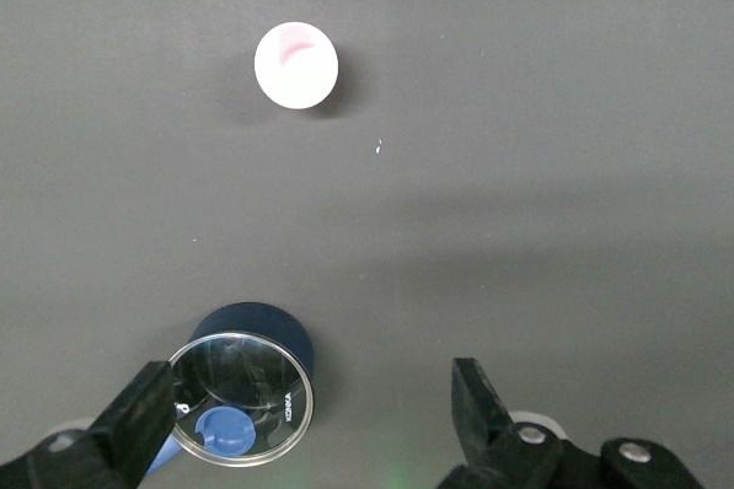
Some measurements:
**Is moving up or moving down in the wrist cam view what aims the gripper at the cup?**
Up

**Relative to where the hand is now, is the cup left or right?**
Left

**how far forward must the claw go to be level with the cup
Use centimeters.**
32.9 centimeters

